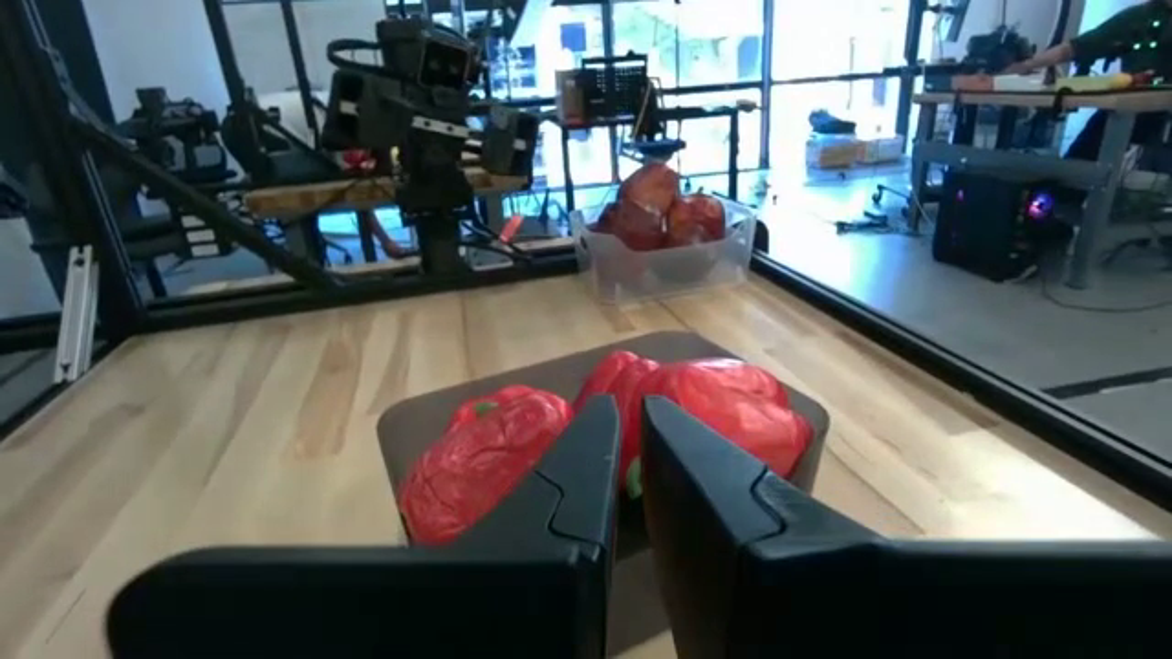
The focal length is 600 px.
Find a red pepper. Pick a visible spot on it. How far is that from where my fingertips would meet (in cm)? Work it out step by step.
Where the fingertips would meet: pixel (639, 430), depth ≈ 10.9 cm
Red pepper: pixel (506, 427), depth ≈ 22.8 cm
Forward = object depth - fingertip depth = 22.8 - 10.9 = 11.9 cm
Right of the fingertips ≈ -3.9 cm
Down from the fingertips ≈ 1.9 cm
Straight-line distance = √(forward² + right² + down²) = √(11.9² + (-3.9)² + 1.9²) = 12.7 cm
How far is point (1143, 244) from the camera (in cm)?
333.6
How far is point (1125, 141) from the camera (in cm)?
272.3
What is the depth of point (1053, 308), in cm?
274.1
